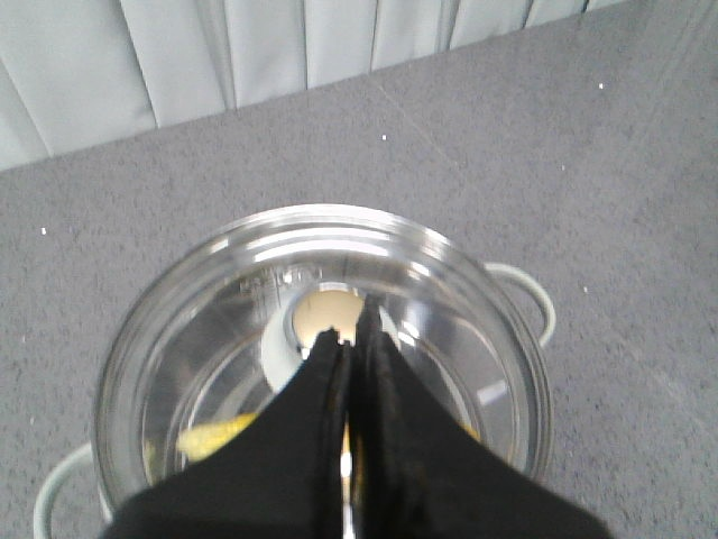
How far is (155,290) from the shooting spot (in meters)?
0.329

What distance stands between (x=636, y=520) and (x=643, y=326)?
170 millimetres

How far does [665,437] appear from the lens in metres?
0.429

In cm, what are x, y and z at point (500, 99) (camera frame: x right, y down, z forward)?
(18.0, -18.6, 70.7)

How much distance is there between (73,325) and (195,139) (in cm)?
25.4

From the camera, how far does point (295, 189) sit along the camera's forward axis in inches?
23.09

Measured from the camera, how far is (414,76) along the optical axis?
0.733 m

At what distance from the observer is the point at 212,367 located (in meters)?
0.363

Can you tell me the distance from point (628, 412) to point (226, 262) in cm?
33.5

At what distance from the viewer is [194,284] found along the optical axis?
339mm

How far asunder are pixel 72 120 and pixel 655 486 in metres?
0.627

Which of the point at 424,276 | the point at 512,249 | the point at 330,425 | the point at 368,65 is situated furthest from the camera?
the point at 368,65

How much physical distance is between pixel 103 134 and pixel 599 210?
1.783ft

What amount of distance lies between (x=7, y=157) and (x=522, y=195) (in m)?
0.544

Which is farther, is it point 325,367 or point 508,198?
point 508,198

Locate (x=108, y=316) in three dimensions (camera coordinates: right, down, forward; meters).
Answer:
(-0.216, 0.061, 0.476)

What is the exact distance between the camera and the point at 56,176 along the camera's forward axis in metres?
0.582

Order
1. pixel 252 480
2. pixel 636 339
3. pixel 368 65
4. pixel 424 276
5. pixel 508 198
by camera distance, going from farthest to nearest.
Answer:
1. pixel 368 65
2. pixel 508 198
3. pixel 636 339
4. pixel 424 276
5. pixel 252 480

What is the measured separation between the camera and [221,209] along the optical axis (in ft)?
1.846

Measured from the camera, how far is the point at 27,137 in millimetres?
572

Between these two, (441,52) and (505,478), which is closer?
(505,478)

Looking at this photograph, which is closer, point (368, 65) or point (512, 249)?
point (512, 249)

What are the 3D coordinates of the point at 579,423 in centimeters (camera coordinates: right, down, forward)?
(17.1, 14.0, 43.2)
